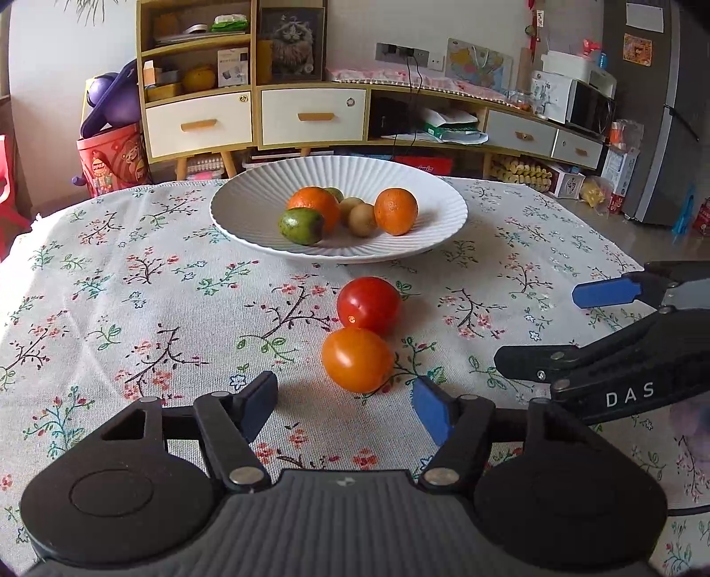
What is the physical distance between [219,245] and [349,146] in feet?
3.47

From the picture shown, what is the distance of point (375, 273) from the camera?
237 mm

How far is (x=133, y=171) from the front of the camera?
928 mm

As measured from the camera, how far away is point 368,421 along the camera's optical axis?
150mm

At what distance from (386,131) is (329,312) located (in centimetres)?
112.7

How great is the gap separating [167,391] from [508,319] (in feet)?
0.71

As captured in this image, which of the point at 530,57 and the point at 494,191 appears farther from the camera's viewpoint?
the point at 530,57

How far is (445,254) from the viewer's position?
0.904 ft

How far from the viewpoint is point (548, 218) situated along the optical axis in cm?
38.1

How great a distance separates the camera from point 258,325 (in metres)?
0.19

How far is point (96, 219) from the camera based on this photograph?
0.902 feet

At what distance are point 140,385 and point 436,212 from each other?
0.25 m

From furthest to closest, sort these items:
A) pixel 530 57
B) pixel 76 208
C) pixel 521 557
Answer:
pixel 530 57, pixel 76 208, pixel 521 557

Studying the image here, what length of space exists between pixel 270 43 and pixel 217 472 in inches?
50.47

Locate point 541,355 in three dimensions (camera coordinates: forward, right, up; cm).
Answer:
(13.3, 9.1, -2.4)

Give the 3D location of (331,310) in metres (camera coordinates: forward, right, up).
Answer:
(0.206, -0.009, -0.004)

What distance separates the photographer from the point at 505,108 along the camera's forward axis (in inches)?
43.86

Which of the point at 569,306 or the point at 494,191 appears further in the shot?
the point at 494,191

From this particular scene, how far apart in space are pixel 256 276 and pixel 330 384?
0.10 metres

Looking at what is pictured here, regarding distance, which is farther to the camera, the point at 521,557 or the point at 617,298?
the point at 617,298

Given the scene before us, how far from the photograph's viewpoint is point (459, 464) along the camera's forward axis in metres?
0.06

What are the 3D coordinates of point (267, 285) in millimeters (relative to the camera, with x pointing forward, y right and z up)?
(216, -52, 12)

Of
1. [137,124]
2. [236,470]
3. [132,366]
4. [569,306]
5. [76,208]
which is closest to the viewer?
[236,470]
